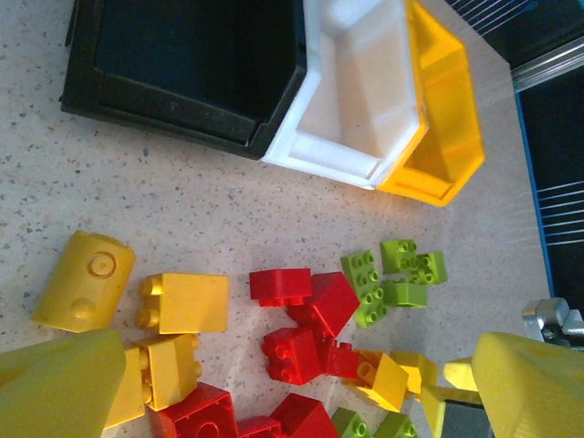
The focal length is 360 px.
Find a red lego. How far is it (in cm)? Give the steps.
Pixel: (278, 287)
Edge pixels: (250, 289), (311, 286)
Size in pixels = √((311 - 250)² + (289 - 286)²) = 61 px
Actual size ≈ 4.3 cm
Distance from the camera = focal length · actual size / size in pixels = 360 · 4.3 / 61 = 25.4 cm
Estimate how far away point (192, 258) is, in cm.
23.1
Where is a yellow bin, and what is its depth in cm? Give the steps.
Pixel: (451, 136)
Edge pixels: (426, 202), (453, 36)
Size in pixels = √((453 - 426)² + (202 - 36)²) = 168 px
Actual size ≈ 18.2 cm
Distance from the camera = focal length · actual size / size in pixels = 360 · 18.2 / 168 = 39.0 cm
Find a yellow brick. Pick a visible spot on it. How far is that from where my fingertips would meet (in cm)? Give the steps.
Where the fingertips would meet: at (296, 349), depth ≈ 9.3 cm
Yellow brick: at (183, 303), depth ≈ 19.0 cm
Ahead = object depth - fingertip depth = 19.0 - 9.3 = 9.7 cm
Right of the fingertips ≈ -5.9 cm
Down from the fingertips ≈ 1.1 cm
Total distance = √(ahead² + right² + down²) = √(9.7² + (-5.9)² + 1.1²) = 11.4 cm
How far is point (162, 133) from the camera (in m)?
0.21
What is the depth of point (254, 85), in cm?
24.7
